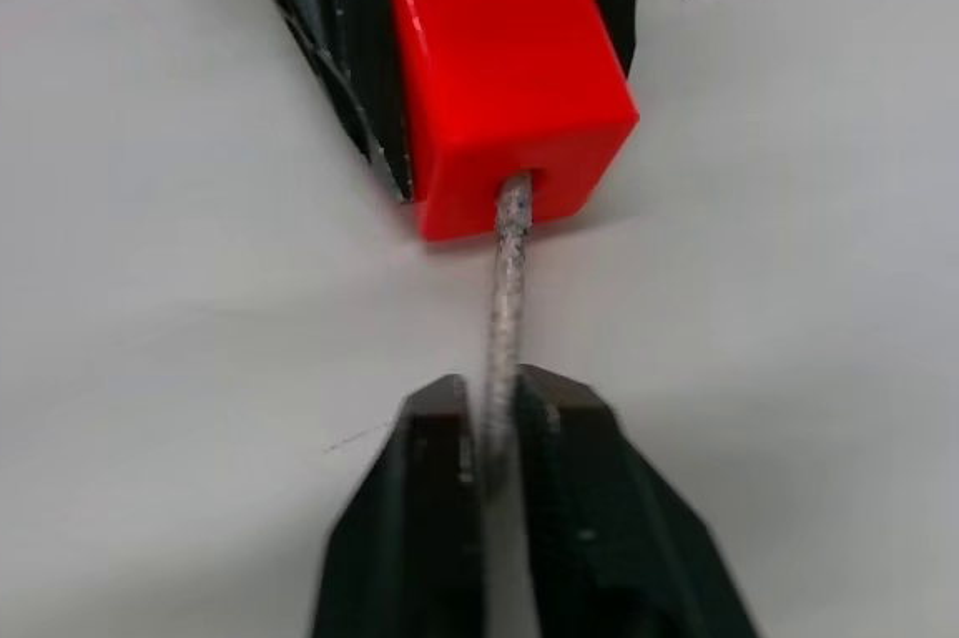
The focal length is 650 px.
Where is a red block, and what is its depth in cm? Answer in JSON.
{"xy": [514, 75], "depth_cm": 8.9}
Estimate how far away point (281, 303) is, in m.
0.105
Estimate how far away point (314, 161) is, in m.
0.114
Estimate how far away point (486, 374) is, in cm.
10.2
